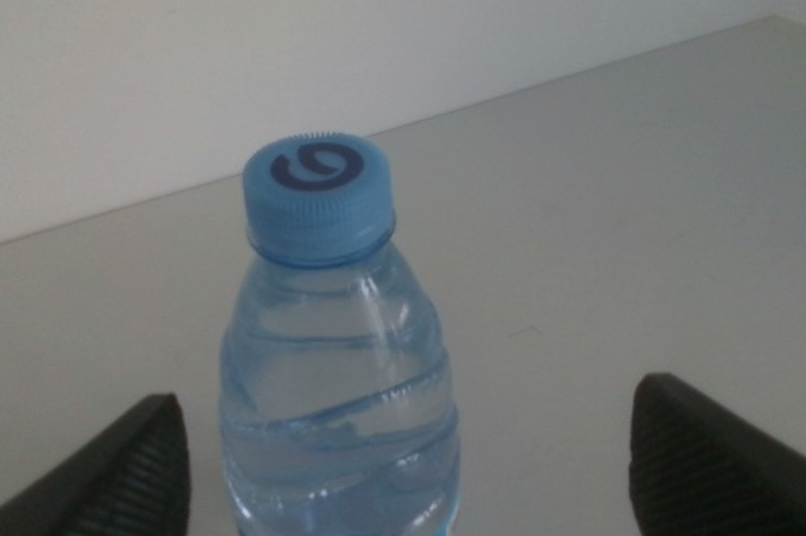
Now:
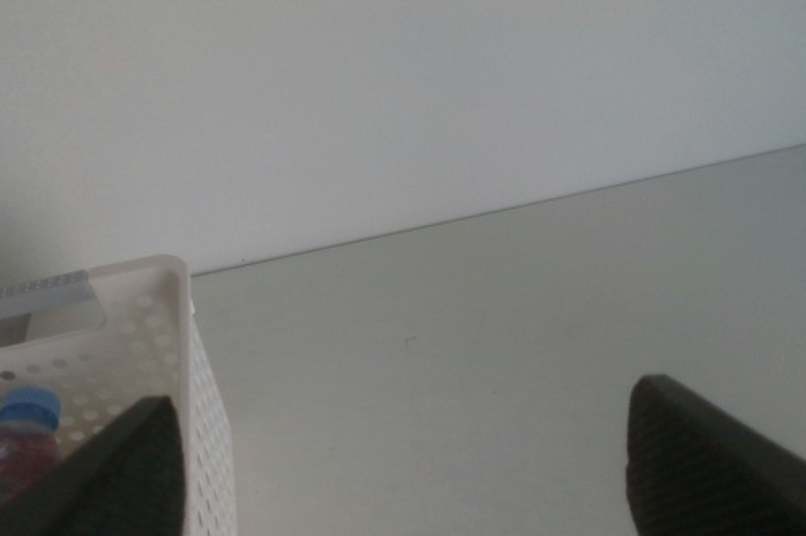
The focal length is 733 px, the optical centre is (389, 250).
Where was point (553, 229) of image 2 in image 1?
[169, 230]
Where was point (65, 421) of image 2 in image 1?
out of view
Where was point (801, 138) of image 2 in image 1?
[459, 109]
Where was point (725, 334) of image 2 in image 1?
[388, 321]
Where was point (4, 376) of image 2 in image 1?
out of view
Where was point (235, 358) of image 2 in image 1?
out of view
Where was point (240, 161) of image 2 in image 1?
out of view
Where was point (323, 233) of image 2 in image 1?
out of view
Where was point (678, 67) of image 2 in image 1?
[295, 6]
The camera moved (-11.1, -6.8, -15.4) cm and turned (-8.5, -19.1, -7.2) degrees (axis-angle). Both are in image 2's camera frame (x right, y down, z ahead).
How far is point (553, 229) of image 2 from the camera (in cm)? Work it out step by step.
In image 1: (169, 230)
Lens distortion: small
Corrected for the turn = (169, 230) rotated by (8.5, 19.1, 7.2) degrees = (429, 111)
Shift in x = 429 - 553 = -124 px
Pixels from centre = 429 - 389 = 40 px
Depth = (focal length * move right - pixels from centre * move ahead) / shift = (733 * (-11.1) - 40 * (-15.4)) / (-124) = (-8136.3 - (-616)) / (-124) = -7520.3 / (-124) = 60.6 cm
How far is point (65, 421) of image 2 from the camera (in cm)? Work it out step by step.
In image 1: out of view, so can't triangulate
Depth: about 46.6 cm
